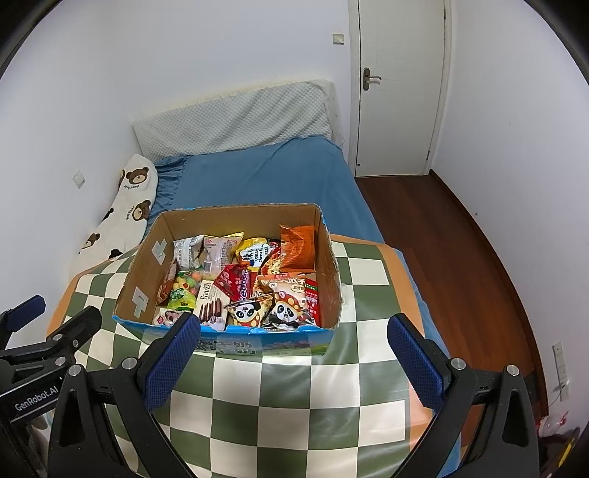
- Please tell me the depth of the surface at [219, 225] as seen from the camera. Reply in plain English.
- The distance from the camera to the surface at [219, 225] is 43.7 centimeters.
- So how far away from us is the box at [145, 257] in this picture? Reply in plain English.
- Along the camera's viewing axis, the box at [145, 257] is 35.4 centimeters out.
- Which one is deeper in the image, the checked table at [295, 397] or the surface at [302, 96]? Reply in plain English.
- In this photo, of the surface at [302, 96] and the checked table at [295, 397], the more distant one is the surface at [302, 96].
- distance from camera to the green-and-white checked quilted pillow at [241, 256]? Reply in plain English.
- The camera can't see the green-and-white checked quilted pillow from here.
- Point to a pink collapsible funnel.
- I can't answer that: there isn't a pink collapsible funnel in the photo.
